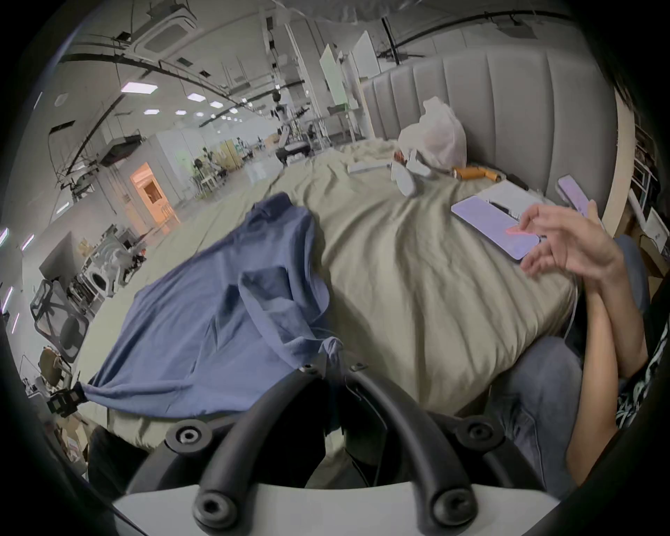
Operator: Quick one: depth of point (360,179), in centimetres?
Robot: About 50.9 cm.
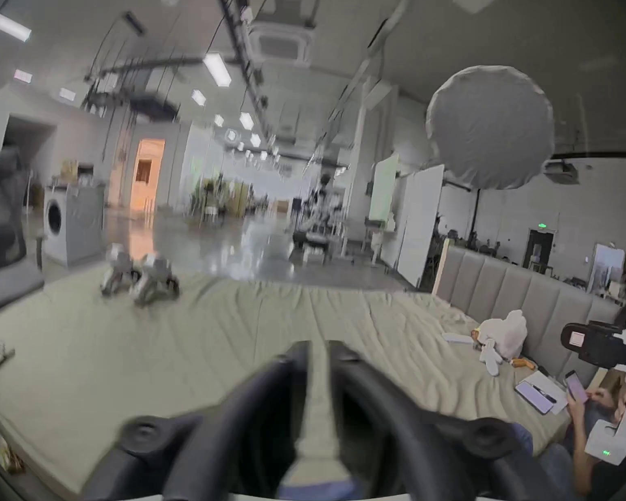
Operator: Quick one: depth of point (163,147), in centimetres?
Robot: About 563.4 cm.
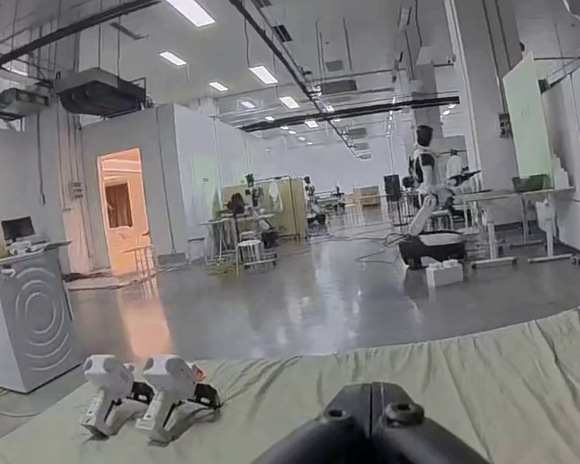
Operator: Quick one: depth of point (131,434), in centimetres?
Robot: About 87.3 cm.
